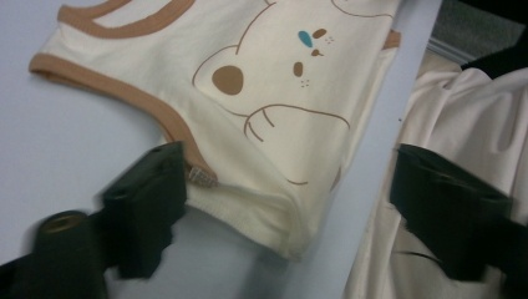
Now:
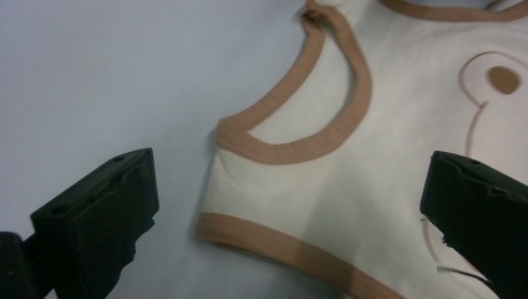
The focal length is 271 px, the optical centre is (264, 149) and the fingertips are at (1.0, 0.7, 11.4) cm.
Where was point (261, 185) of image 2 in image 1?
[90, 48]
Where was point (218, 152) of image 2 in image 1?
[60, 26]
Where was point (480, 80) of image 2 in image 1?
out of view
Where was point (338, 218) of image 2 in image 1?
[140, 68]
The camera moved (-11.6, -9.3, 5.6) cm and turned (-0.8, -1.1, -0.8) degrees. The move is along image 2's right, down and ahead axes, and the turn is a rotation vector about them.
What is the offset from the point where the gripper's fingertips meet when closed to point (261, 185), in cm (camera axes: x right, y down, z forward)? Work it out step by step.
In image 1: (90, 48)
Lens distortion: small
Corrected for the turn = (90, 48) rotated by (0.8, 1.1, 0.8) degrees = (98, 43)
Disparity in x = 98 - 261 = -163 px
Pixels from centre = 98 - 264 = -166 px
Depth = (focal length × move right - pixels from centre × move ahead) / disparity = (271 × (-11.6) - (-166) × 5.6) / (-163) = (-3143.6 - (-929.6)) / (-163) = -2214 / (-163) = 13.6 cm
Right of the camera = (x - centre x) × depth / focal length = (261 - 264) × 13.6 / 271 = -0.2 cm
Down from the camera = (y - centre y) × depth / focal length = (185 - 149) × 13.6 / 271 = 1.8 cm
From the fingertips = (right, down, depth) - fingertips = (-0.2, 1.8, 13.6) - (1.0, 0.7, 11.4) = (-1.2, 1.1, 2.2) cm
Would the fingertips close on that exact spot? no
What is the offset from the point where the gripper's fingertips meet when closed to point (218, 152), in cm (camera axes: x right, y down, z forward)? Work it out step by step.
In image 1: (60, 26)
Lens distortion: small
Corrected for the turn = (60, 26) rotated by (0.8, 1.1, 0.8) degrees = (68, 20)
Disparity in x = 68 - 218 = -150 px
Pixels from centre = 68 - 264 = -196 px
Depth = (focal length × move right - pixels from centre × move ahead) / disparity = (271 × (-11.6) - (-196) × 5.6) / (-150) = (-3143.6 - (-1097.6)) / (-150) = -2046 / (-150) = 13.6 cm
Right of the camera = (x - centre x) × depth / focal length = (218 - 264) × 13.6 / 271 = -2.3 cm
Down from the camera = (y - centre y) × depth / focal length = (152 - 149) × 13.6 / 271 = 0.2 cm
From the fingertips = (right, down, depth) - fingertips = (-2.3, 0.2, 13.6) - (1.0, 0.7, 11.4) = (-3.3, -0.5, 2.2) cm
Would the fingertips close on that exact spot? no
